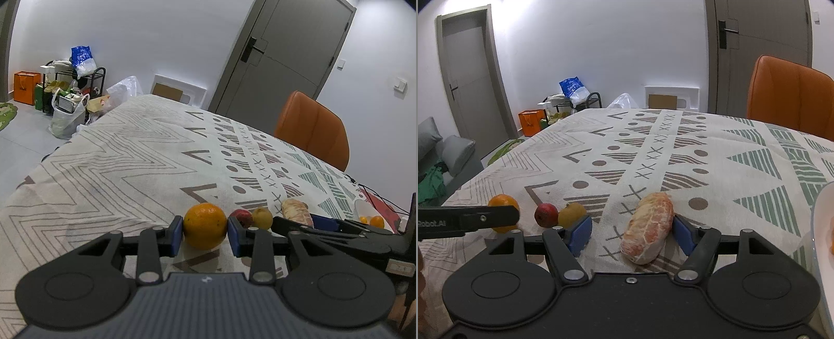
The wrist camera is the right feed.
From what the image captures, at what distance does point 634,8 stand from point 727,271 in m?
1.748

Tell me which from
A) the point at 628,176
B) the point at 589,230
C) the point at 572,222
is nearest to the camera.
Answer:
the point at 589,230

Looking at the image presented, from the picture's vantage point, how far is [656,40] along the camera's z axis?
4.188ft

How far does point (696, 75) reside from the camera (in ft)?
4.386

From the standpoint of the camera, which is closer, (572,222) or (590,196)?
(572,222)

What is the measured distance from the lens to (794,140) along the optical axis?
0.841ft

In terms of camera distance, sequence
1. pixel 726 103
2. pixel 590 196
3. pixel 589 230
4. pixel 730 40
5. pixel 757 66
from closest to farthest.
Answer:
1. pixel 589 230
2. pixel 590 196
3. pixel 757 66
4. pixel 730 40
5. pixel 726 103

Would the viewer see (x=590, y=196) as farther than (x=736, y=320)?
Yes

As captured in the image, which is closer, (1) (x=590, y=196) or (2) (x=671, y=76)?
(1) (x=590, y=196)

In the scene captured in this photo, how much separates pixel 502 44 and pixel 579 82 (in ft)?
4.587

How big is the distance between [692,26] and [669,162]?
1448 mm

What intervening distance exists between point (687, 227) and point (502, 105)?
2.794 meters

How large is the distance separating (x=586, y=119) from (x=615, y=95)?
4.675ft

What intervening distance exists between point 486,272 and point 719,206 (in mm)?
180

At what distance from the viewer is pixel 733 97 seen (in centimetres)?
129.8

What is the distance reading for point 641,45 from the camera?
134.8 cm

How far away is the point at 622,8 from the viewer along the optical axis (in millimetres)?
1183

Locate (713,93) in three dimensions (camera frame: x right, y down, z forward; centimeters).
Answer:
(64.5, -62.4, 135.4)

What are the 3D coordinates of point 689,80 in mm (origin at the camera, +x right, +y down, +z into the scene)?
(459, -728, 1382)

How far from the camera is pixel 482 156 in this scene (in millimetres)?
1992

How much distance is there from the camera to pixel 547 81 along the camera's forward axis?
187.9 cm

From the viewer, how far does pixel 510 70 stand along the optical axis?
6.411 feet

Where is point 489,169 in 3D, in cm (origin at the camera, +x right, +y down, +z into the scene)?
(-25.9, -0.6, 28.4)
